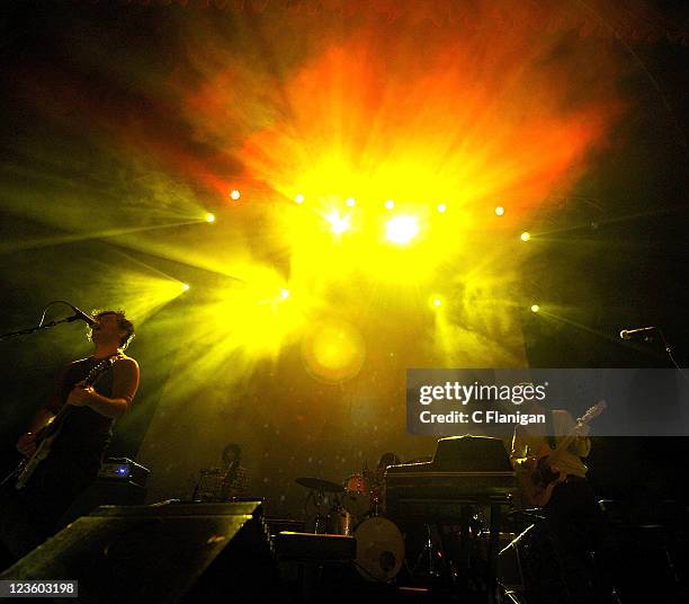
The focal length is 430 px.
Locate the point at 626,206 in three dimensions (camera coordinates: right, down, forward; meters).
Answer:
(4.10, -1.38, 6.27)

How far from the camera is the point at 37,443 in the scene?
2.58 meters

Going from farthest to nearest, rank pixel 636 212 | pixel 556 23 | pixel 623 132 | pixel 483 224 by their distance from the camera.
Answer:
1. pixel 483 224
2. pixel 636 212
3. pixel 623 132
4. pixel 556 23

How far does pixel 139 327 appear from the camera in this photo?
7.14 meters

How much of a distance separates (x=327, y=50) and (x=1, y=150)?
378 cm

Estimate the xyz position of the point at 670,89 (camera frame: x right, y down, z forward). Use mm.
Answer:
(3570, -2324, 4727)

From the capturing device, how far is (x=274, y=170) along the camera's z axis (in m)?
6.64

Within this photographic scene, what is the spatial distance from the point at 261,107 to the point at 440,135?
2.33 metres

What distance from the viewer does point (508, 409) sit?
7.90 metres

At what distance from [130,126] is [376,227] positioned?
159 inches

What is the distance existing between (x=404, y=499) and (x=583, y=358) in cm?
542

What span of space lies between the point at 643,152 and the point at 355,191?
12.9 ft

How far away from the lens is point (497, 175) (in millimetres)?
6344

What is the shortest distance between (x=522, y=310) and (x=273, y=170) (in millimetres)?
5305

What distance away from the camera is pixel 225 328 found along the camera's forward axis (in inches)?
343

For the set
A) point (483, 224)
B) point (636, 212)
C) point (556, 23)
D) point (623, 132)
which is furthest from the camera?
point (483, 224)

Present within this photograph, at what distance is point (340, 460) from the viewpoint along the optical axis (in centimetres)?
812

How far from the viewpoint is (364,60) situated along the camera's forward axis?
187 inches

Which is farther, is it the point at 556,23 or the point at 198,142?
the point at 198,142

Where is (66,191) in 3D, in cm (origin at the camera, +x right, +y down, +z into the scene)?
(-360, -144, 561)

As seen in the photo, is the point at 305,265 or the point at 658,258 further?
the point at 305,265

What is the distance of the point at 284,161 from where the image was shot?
21.1ft
